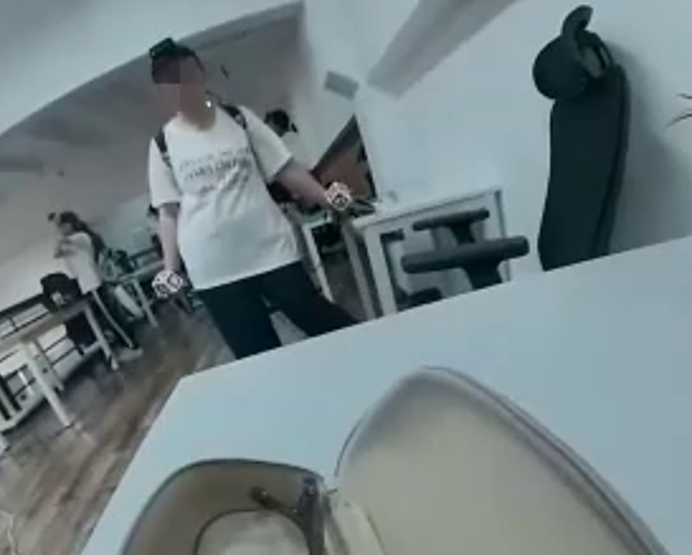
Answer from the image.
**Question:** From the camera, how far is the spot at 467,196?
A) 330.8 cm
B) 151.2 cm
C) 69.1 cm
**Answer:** B

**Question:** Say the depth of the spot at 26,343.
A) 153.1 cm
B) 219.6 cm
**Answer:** B

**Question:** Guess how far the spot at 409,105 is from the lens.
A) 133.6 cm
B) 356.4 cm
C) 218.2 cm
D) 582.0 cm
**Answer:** C

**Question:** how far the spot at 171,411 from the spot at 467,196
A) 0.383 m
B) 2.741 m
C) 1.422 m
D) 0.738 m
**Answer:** C

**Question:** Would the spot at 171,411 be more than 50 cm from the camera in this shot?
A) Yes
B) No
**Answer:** B

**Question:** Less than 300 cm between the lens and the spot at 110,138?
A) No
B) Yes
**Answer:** A

